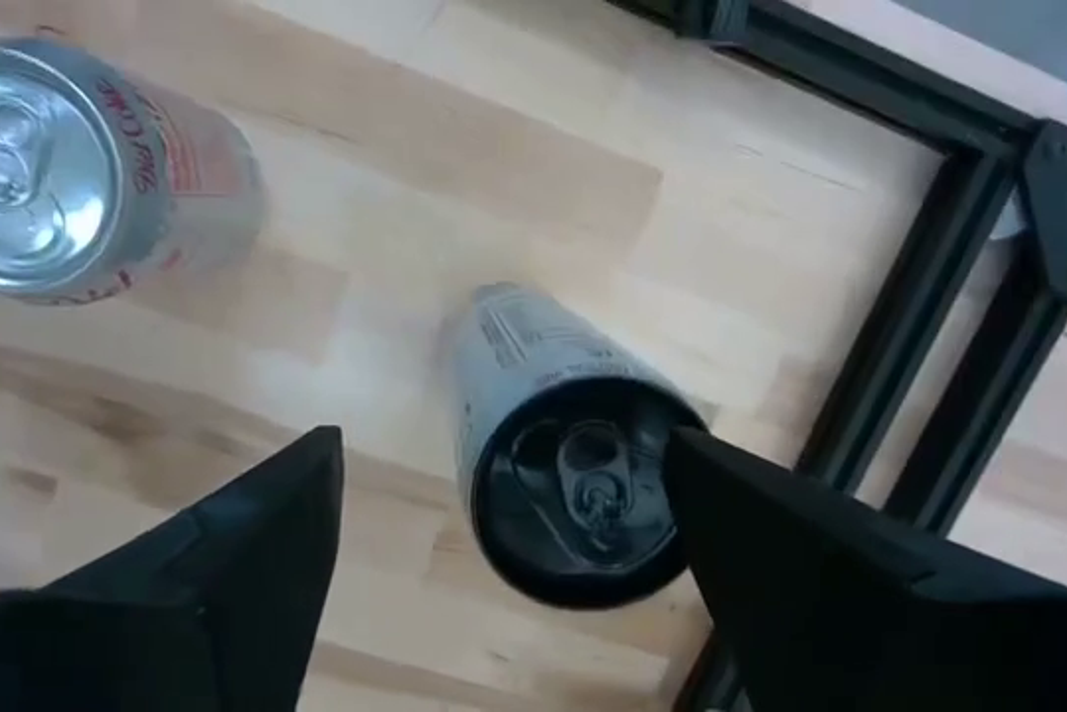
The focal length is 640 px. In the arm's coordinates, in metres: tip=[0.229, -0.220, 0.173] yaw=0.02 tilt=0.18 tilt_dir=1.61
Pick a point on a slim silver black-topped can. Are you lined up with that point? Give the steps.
Slim silver black-topped can: at (574, 485)
Spot straight below the gripper: (512, 420)
Offset right in the picture ≈ 0.014 m
Offset up in the picture ≈ -0.016 m
Picture right, in the arm's axes = (cos(yaw), sin(yaw)) = (cos(0.02), sin(0.02)) = (1.000, 0.020)
Picture up, in the arm's axes = (-sin(yaw), cos(yaw)) = (-0.020, 1.000)
Move = offset right * picture right + offset up * picture up = 0.014 * (1.000, 0.020) + (-0.016) * (-0.020, 1.000) = (0.014, -0.016) m
New position = tip + move = (0.229, -0.220) + (0.014, -0.016) = (0.243, -0.236) m
Length of the move = sqrt(0.014^2 + (-0.016)^2) = 0.021 m
Lined up (within 0.02 m)? 0.021 >= 0.02, so no
